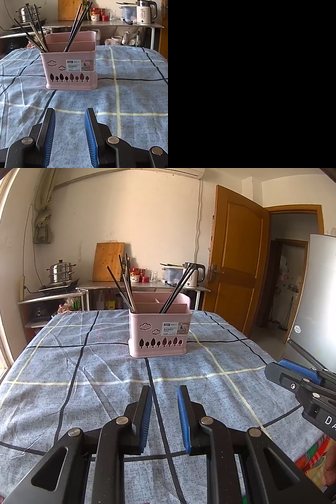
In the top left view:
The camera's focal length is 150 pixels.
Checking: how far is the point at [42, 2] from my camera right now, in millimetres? 1605 mm from the camera.
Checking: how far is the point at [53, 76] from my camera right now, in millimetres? 397 mm from the camera.
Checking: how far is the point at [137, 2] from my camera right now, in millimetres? 1159 mm from the camera.
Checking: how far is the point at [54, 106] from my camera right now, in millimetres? 344 mm from the camera.
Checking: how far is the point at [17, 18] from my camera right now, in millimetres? 1738 mm from the camera.
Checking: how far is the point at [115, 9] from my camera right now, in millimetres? 1555 mm from the camera.
